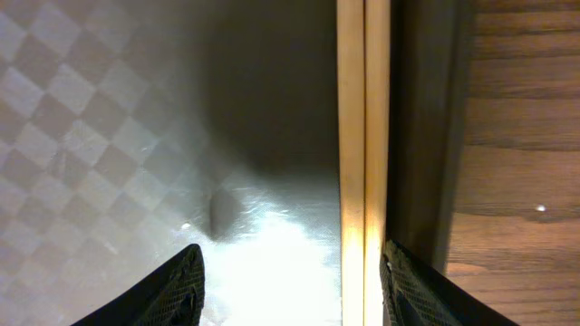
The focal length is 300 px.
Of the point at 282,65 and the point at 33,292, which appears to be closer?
the point at 282,65

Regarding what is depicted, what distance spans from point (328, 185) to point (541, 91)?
0.238ft

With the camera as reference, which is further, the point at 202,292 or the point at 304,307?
the point at 304,307

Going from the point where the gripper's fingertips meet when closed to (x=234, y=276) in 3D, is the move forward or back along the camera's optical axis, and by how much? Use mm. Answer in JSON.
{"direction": "forward", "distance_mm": 19}

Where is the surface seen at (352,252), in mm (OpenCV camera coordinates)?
(22, 31, 101)

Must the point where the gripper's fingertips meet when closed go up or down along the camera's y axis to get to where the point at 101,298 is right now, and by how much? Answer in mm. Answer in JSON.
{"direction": "down", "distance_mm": 22}

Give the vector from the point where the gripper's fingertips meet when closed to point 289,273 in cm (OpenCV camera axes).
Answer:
(0.1, 0.8, 1.7)

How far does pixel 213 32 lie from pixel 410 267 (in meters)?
0.086

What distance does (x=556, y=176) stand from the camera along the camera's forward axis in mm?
98

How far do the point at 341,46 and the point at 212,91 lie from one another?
42 mm

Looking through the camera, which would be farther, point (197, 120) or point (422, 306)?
point (197, 120)

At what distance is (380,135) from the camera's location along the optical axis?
90 mm

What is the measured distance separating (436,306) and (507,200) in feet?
0.209

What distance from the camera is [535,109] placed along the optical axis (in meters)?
0.092

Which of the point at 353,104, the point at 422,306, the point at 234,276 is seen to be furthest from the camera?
the point at 234,276

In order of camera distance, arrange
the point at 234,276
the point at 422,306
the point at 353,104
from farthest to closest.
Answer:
the point at 234,276 > the point at 353,104 > the point at 422,306

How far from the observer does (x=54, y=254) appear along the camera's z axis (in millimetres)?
115

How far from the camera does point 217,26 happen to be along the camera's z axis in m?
0.088

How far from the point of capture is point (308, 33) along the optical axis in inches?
3.42

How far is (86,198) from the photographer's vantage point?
106mm

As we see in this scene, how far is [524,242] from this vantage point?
10.6 cm

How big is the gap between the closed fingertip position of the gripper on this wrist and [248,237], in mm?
20

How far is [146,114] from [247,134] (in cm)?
3.4

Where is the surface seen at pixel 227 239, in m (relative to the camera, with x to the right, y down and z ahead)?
(-0.022, 0.029, 0.109)

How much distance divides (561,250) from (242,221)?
0.117 meters

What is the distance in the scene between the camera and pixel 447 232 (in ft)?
0.347

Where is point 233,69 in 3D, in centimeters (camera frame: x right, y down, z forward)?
(-1.7, -2.9, 9.1)
